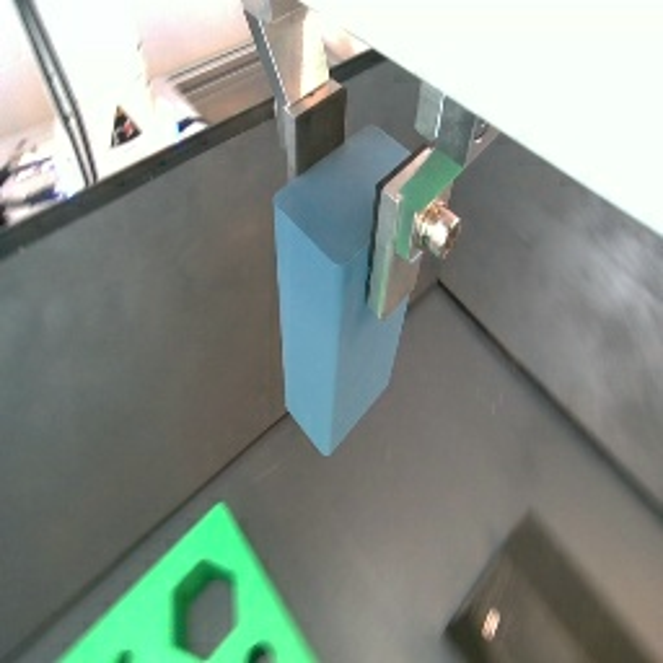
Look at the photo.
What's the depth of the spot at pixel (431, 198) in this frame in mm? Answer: ~108 millimeters
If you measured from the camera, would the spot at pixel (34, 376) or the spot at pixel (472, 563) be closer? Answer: the spot at pixel (34, 376)
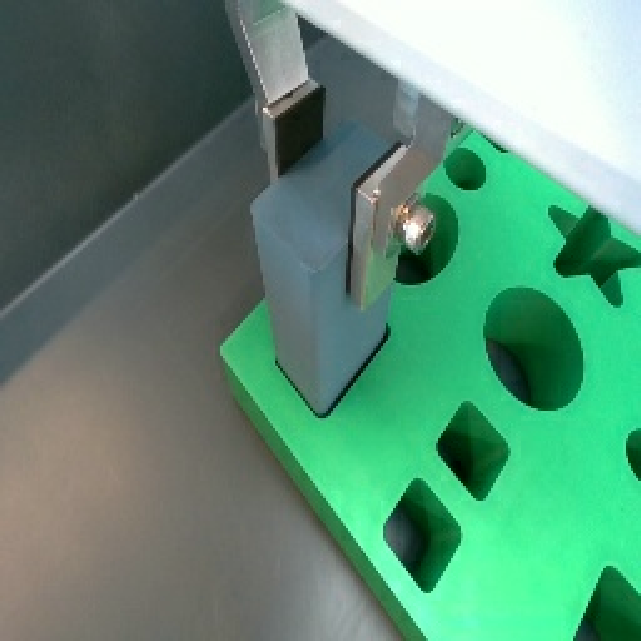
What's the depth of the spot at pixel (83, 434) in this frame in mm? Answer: ~220 millimeters
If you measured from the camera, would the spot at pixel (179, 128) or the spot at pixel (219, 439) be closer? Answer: the spot at pixel (219, 439)
